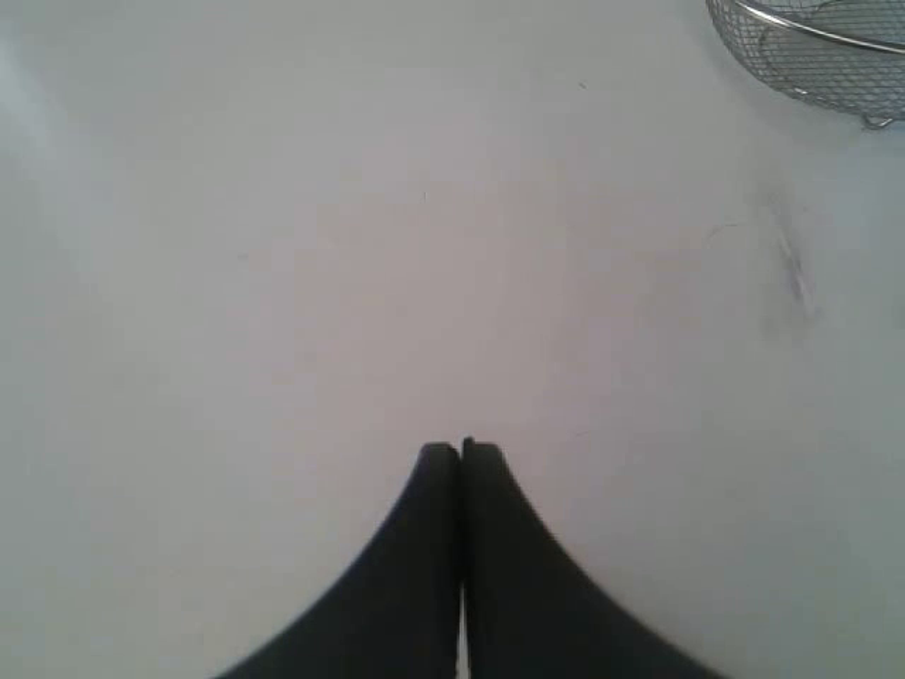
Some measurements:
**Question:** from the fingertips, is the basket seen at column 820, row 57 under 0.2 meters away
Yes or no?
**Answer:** No

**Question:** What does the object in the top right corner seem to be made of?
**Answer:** Metal wire mesh

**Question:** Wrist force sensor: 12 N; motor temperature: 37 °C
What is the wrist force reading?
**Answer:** The wrist force sensor reads 12 N.

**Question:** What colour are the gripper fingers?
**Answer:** Black

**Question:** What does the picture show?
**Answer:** A mostly bare, pale surface with a few dark scuffs, part of a wire mesh basket at the top right, and dark gripper fingers at the bottom.

